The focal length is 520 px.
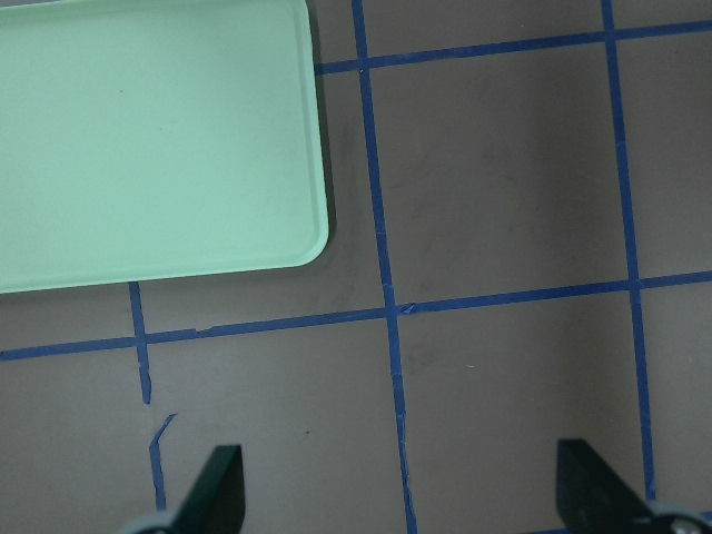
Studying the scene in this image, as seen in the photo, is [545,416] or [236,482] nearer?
[236,482]

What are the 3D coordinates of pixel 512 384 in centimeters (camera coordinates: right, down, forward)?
(15.2, 11.4, 50.7)

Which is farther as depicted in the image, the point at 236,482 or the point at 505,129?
the point at 505,129

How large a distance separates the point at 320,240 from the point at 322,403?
160 mm

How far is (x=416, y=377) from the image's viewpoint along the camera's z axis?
507 millimetres

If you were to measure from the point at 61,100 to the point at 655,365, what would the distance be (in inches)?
24.77

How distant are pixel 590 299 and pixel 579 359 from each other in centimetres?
6.0

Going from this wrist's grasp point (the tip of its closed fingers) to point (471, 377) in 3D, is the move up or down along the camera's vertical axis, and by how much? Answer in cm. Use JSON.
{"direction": "down", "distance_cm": 4.9}

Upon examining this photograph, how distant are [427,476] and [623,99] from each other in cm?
41.2

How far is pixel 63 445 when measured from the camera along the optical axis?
51.1 centimetres

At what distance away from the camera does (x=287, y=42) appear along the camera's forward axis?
19.20 inches

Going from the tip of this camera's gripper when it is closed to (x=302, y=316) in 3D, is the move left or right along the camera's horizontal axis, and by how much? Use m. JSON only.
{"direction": "left", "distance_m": 0.066}

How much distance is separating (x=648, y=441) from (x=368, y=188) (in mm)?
372

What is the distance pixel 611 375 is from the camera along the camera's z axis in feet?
1.660

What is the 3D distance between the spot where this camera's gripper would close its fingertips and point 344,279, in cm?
34.5

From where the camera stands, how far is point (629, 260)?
500 millimetres

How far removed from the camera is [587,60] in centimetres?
49.0

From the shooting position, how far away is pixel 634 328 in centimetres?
50.4

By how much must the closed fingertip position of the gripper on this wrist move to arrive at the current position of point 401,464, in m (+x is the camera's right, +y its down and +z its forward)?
(0.031, 0.136, 0.351)

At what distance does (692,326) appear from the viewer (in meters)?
0.503

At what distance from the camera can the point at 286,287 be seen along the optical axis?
50.2 centimetres

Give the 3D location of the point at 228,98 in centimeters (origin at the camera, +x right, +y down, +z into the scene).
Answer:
(-12.2, -16.2, 49.1)

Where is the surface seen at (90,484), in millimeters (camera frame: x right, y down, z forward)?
(-266, 215, 513)

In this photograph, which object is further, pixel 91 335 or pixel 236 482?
pixel 91 335

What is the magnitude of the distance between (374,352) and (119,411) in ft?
0.847
